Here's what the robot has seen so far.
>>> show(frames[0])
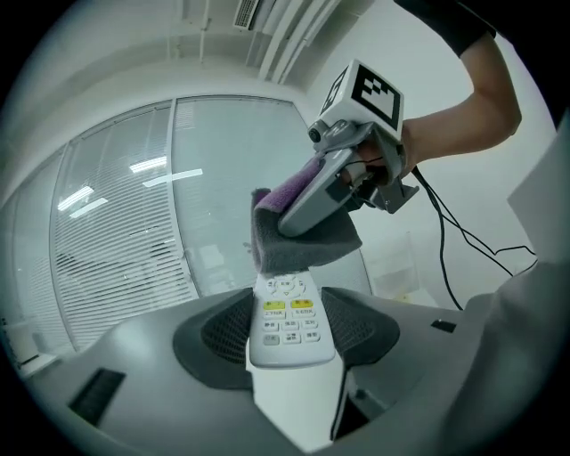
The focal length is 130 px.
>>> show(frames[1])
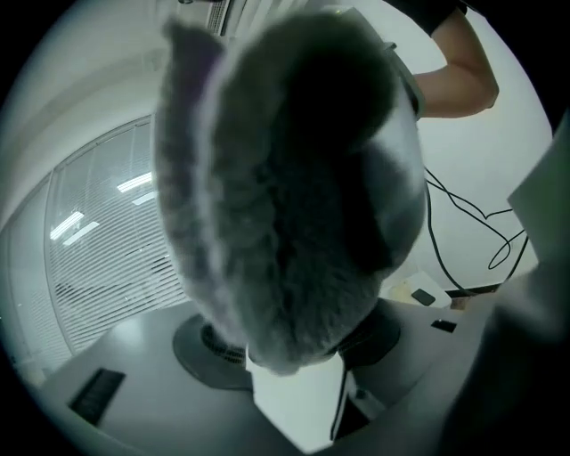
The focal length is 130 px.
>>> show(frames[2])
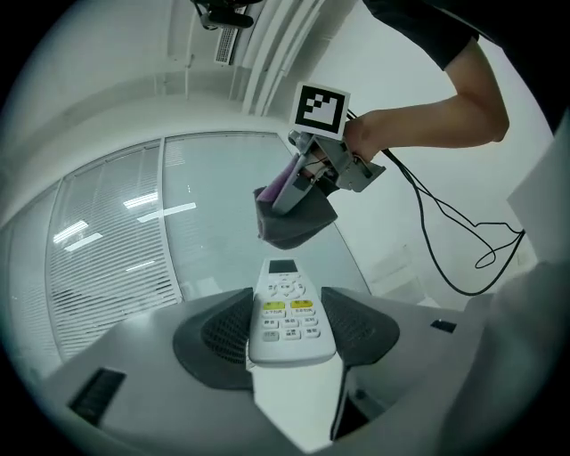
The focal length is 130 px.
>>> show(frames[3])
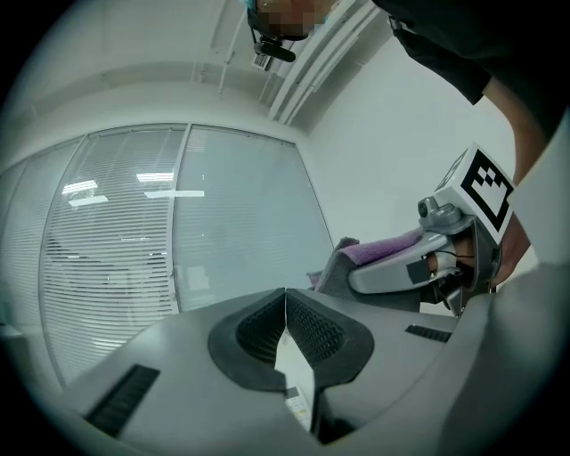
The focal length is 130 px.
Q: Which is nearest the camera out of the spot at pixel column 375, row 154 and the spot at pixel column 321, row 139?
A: the spot at pixel column 375, row 154
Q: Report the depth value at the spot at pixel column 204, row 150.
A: about 847 millimetres
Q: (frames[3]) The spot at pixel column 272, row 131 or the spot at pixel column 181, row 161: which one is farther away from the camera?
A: the spot at pixel column 272, row 131
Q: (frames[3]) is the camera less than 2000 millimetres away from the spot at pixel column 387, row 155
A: yes
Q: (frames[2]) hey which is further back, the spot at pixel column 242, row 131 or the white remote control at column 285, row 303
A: the spot at pixel column 242, row 131
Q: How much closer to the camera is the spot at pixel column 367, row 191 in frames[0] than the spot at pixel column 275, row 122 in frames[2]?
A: 1186 millimetres
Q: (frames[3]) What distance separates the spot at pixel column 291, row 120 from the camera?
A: about 1418 millimetres
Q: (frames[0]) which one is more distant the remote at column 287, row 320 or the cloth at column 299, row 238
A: the cloth
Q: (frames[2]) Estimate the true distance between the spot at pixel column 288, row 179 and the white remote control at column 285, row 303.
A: about 153 millimetres
